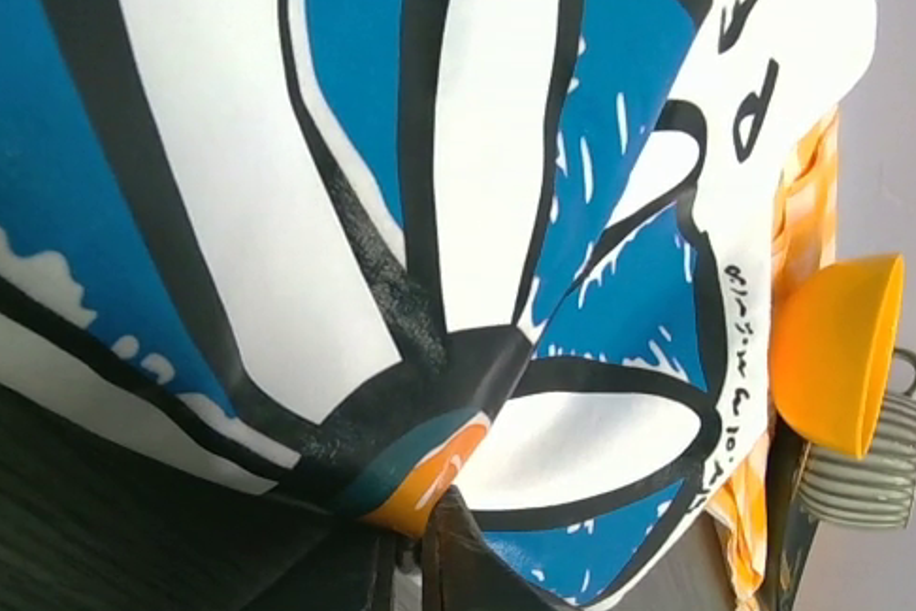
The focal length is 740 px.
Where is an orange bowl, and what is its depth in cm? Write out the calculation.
Pixel: (837, 325)
Opposite edges: (813, 439), (847, 263)
Size in the image = √((847 − 813)² + (439 − 263)²) = 179 px
Actual size ≈ 9.3 cm
Distance = focal length × actual size / size in the image = 740 × 9.3 / 179 = 38.4 cm
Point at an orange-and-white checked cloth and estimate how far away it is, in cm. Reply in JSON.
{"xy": [803, 234], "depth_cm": 40.4}
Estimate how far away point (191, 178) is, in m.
0.073
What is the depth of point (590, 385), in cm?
16.7
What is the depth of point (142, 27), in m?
0.067
